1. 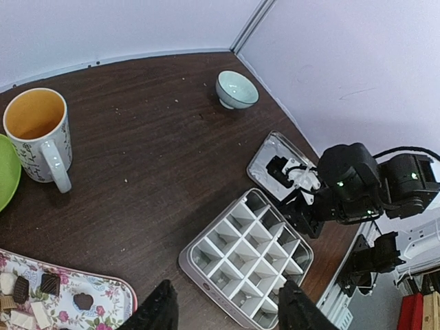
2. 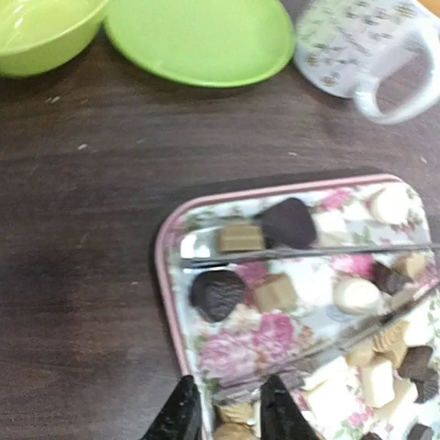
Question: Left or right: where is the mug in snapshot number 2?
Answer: right

